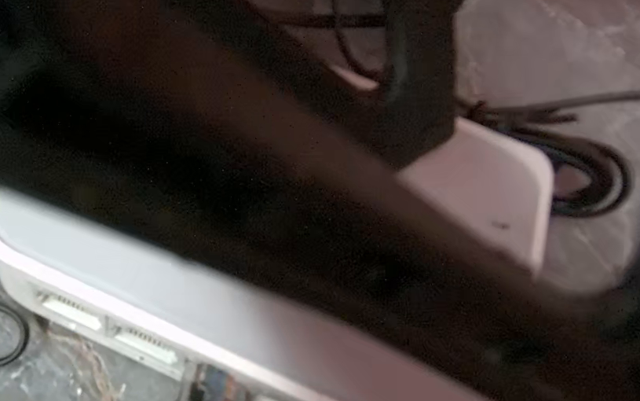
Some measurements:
### How far off is the spot at (589,98) from whoever took this picture?
approximately 18.4 centimetres

### From where the camera is, is the spot at (441,88) the more distant one compared to the spot at (250,386)?
yep

### how far behind the spot at (378,104), depth-wise, is the spot at (487,63)?
approximately 7.1 centimetres

### How far away from the viewer does the spot at (510,212) sit?
approximately 12.3 centimetres

### How far into the scene is the spot at (617,229), counting from the camera?
approximately 16.3 centimetres

